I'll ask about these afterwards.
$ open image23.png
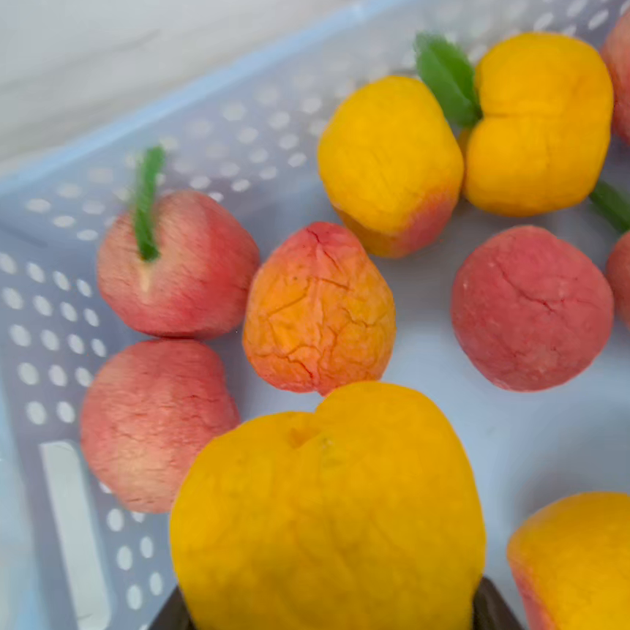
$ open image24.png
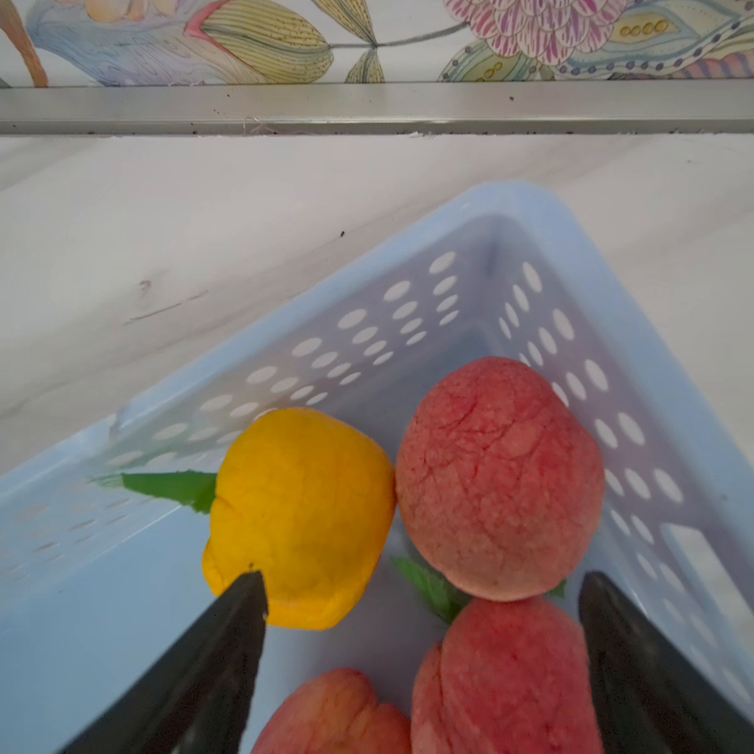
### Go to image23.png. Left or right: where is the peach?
right

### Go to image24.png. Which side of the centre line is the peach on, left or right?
right

